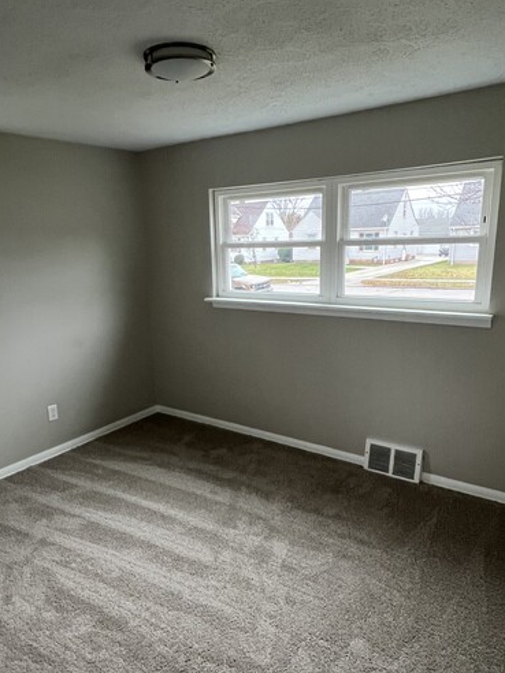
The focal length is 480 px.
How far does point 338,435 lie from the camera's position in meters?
3.39

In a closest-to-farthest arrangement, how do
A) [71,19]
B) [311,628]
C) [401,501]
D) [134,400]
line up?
[71,19]
[311,628]
[401,501]
[134,400]

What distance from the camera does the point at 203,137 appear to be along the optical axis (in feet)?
11.6

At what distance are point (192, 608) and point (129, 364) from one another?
2.45m

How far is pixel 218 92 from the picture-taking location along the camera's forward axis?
2416 mm

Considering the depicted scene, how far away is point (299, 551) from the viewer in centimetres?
243

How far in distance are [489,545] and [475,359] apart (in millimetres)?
1004

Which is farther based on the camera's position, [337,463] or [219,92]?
[337,463]

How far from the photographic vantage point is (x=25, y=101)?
2424 mm

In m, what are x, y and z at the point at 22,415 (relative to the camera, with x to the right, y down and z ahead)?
(-1.65, 0.58, 3.38)

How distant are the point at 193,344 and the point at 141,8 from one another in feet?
9.01

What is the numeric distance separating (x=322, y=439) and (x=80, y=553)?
179 cm

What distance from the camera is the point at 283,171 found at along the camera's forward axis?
10.8 ft

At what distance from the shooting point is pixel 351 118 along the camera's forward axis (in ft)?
9.82

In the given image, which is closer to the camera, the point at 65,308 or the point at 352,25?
the point at 352,25

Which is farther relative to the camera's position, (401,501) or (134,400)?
(134,400)

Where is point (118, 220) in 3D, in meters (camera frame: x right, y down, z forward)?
(-1.08, -0.91, 3.89)

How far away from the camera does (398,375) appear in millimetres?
3063

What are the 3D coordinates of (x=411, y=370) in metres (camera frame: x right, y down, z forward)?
(0.99, 0.22, 3.01)

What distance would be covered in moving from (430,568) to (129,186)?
342 centimetres

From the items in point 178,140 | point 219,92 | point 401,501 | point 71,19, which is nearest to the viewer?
point 71,19

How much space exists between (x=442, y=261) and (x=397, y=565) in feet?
5.61

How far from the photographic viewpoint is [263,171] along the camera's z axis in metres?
3.38
